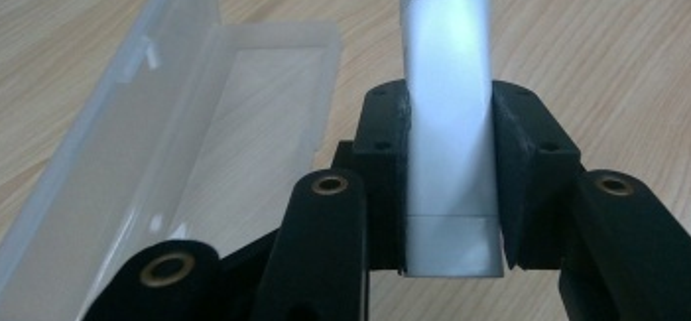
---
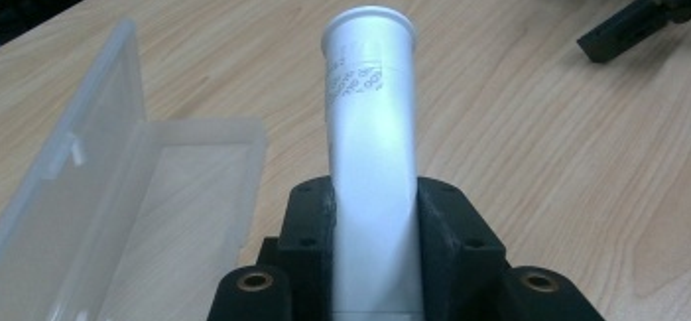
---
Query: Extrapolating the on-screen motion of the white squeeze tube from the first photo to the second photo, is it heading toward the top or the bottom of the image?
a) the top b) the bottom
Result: b
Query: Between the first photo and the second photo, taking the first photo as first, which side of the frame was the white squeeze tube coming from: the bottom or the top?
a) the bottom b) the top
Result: b
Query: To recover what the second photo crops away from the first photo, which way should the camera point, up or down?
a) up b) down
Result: b
